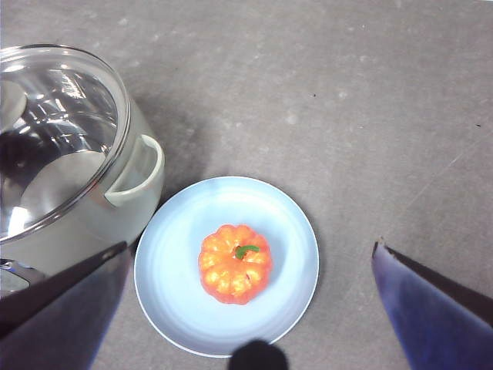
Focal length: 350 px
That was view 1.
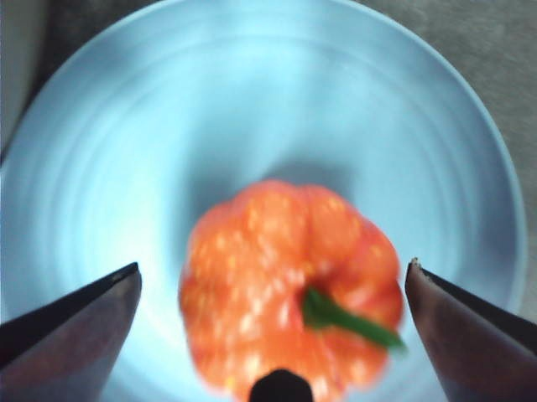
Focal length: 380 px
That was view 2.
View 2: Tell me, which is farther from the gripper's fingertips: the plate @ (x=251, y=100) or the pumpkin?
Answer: the plate
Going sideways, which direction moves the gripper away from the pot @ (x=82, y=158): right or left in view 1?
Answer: right
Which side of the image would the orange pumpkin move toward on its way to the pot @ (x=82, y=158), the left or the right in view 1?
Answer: left
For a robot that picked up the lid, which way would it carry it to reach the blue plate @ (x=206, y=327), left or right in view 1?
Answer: right
